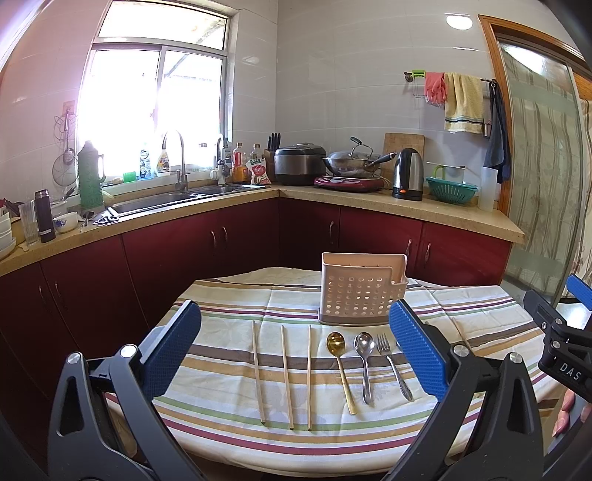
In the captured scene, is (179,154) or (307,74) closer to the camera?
(179,154)

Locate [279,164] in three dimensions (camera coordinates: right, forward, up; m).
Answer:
(-0.092, 1.274, 0.432)

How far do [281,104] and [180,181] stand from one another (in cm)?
112.7

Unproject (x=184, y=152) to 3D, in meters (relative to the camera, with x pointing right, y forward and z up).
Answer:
(-0.639, 1.128, 0.492)

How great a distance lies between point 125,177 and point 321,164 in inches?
45.71

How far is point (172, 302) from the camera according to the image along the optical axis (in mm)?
800

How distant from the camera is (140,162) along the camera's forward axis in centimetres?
103.9

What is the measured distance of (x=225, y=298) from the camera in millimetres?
561

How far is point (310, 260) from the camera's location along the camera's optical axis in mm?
1162

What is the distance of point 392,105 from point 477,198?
30.20 inches

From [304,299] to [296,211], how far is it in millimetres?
637

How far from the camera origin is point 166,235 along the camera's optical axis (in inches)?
29.11

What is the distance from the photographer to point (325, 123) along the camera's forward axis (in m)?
1.52

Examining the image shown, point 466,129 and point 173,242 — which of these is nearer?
point 173,242

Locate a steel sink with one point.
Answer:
(155,202)

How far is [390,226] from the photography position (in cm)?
84.1

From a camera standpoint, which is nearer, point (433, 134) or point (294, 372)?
point (294, 372)

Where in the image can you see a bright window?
[155, 110]

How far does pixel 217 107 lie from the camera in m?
1.47
